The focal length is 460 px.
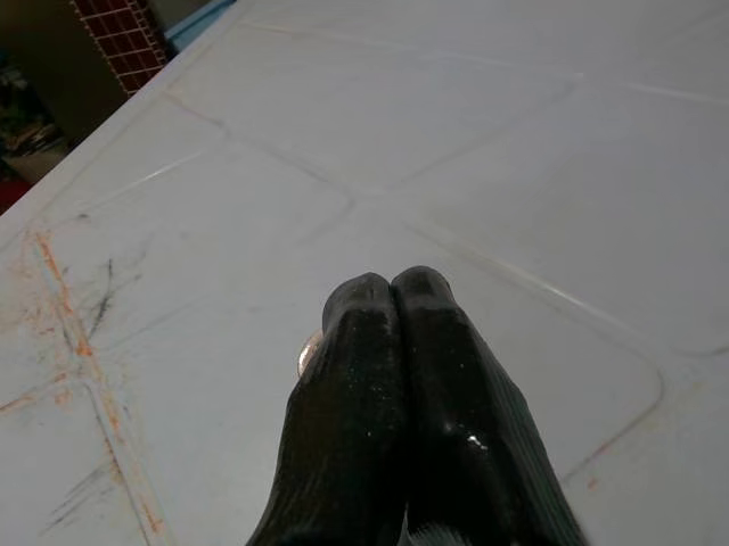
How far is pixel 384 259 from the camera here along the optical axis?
0.149 metres

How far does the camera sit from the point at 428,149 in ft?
0.627

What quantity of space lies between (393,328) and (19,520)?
0.365 ft

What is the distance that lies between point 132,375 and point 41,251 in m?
0.108

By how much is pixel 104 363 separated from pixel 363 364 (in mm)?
118

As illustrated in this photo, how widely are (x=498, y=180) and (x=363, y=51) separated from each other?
177 millimetres

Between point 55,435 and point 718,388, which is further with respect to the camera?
point 55,435

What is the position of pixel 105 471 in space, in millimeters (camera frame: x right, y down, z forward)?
(-66, 52, 117)

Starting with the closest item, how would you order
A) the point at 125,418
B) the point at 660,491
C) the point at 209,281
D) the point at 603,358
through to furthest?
the point at 660,491 < the point at 603,358 < the point at 125,418 < the point at 209,281

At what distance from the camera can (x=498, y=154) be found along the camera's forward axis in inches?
6.97

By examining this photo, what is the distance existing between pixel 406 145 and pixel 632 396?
0.134m

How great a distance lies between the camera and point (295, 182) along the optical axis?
0.197 m

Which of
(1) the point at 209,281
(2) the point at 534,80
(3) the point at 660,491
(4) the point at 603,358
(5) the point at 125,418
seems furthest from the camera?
(2) the point at 534,80

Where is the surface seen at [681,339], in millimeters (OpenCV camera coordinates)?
(74, 16, 107)

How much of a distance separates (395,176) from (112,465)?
0.133 metres

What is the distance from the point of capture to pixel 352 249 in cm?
15.6

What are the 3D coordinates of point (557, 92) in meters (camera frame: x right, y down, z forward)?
(0.085, -0.078, 0.200)

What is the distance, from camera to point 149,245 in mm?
188

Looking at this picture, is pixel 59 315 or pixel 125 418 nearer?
pixel 125 418

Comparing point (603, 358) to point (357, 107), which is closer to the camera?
point (603, 358)

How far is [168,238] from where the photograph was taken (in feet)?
0.619

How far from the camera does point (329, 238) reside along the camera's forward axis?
164 millimetres

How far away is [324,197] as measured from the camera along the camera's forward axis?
0.183 meters
